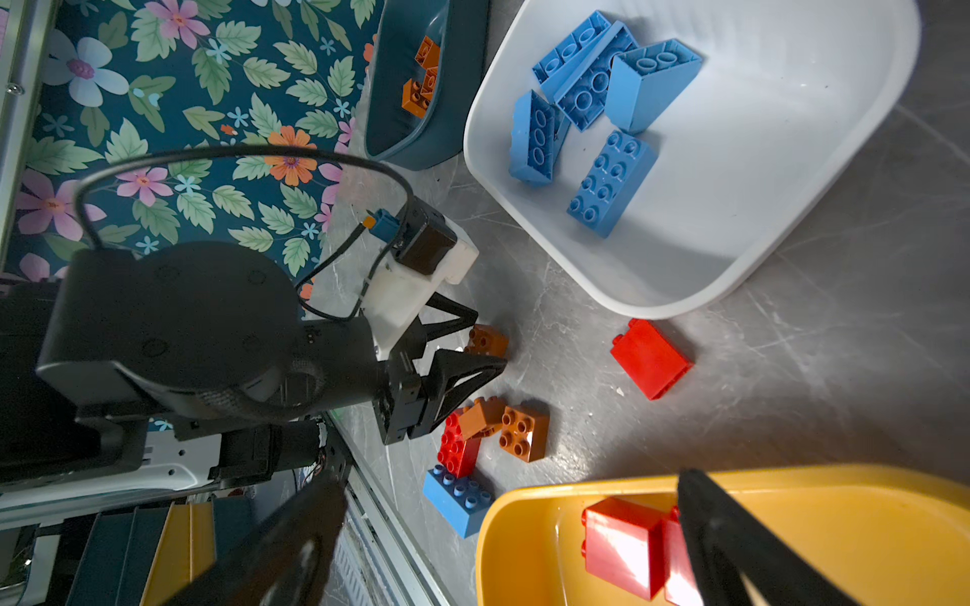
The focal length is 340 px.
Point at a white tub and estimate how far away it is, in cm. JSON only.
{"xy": [803, 77], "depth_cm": 18.5}
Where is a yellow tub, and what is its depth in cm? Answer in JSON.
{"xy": [877, 524], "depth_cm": 14.8}
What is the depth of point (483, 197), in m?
0.366
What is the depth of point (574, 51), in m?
0.267
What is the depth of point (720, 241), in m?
0.206
